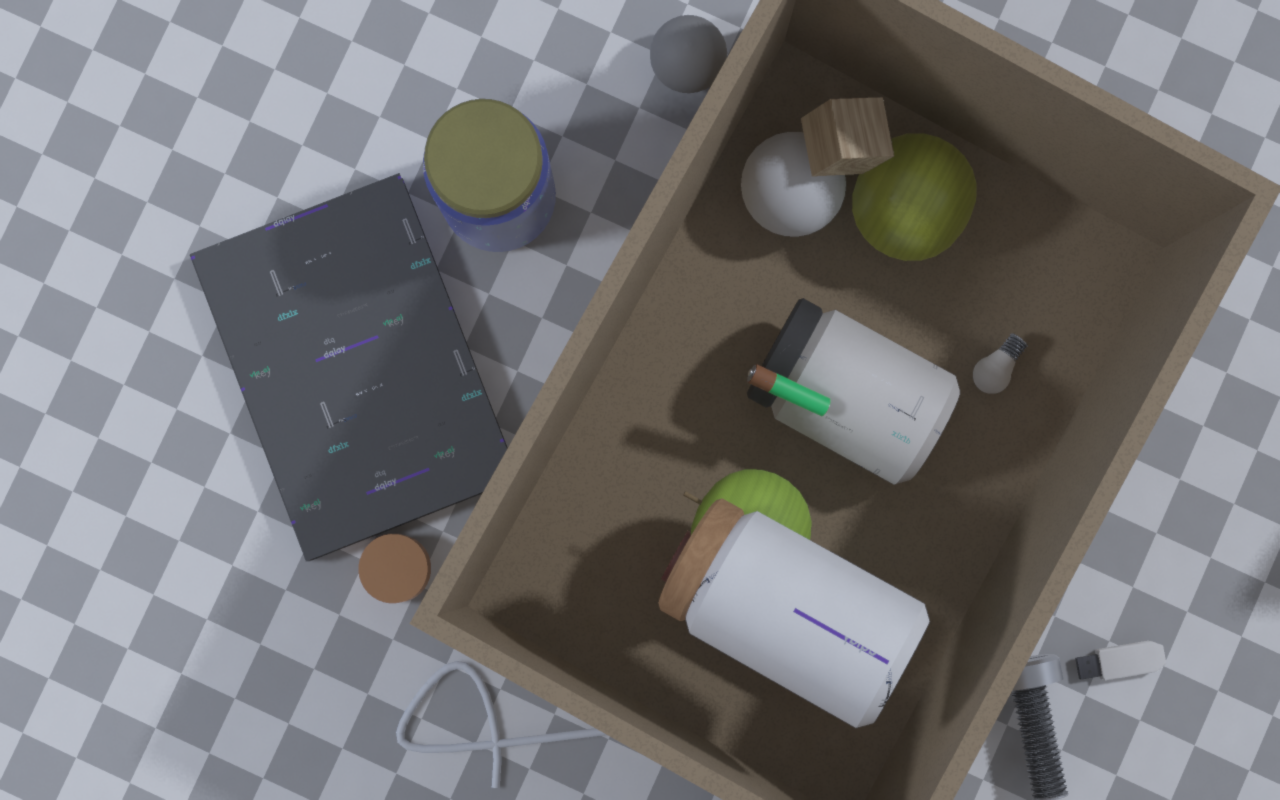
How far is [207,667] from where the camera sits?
1096mm

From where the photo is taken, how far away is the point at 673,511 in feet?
3.61

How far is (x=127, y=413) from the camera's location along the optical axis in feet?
3.63

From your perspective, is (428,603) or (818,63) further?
(818,63)

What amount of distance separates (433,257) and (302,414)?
114 millimetres

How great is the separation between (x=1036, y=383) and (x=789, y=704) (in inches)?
8.81

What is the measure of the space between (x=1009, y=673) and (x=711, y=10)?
420 mm

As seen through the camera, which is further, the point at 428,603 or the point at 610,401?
the point at 610,401

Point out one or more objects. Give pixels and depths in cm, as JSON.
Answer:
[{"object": "ball", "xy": [789, 188], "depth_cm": 105.7}, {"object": "cylinder", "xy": [394, 568], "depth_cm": 108.0}]

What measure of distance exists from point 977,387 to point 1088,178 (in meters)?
0.13

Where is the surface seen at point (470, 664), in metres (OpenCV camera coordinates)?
(-0.093, 0.145, 1.096)

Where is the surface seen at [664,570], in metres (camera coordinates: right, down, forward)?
(0.013, 0.094, 1.097)

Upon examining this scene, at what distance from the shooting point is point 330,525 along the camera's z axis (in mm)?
1086

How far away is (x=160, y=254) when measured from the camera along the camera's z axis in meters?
1.11

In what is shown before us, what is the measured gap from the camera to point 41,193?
1.12 metres

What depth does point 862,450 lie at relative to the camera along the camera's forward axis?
1050 millimetres

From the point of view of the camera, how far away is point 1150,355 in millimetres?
982
